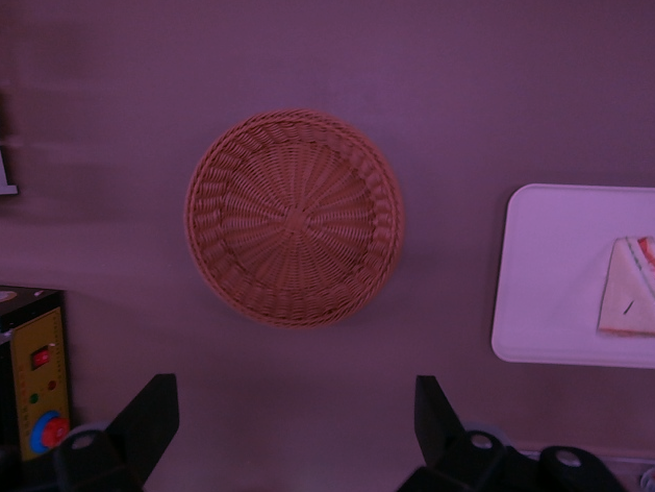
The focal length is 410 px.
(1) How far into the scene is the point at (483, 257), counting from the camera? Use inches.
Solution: 23.1 inches
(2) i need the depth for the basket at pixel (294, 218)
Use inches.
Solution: 22.6 inches
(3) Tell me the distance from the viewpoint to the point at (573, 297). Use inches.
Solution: 23.1 inches
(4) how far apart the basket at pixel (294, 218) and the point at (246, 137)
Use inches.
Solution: 5.0 inches
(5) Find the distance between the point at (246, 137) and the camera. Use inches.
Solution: 20.9 inches
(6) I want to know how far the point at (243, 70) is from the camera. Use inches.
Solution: 21.9 inches
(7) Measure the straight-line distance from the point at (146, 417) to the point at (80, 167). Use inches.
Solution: 23.1 inches
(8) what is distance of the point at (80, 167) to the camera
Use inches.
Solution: 23.4 inches
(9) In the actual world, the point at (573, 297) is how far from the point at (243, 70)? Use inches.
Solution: 22.6 inches
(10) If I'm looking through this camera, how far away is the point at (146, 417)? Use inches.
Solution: 4.8 inches
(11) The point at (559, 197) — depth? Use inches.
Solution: 22.1 inches
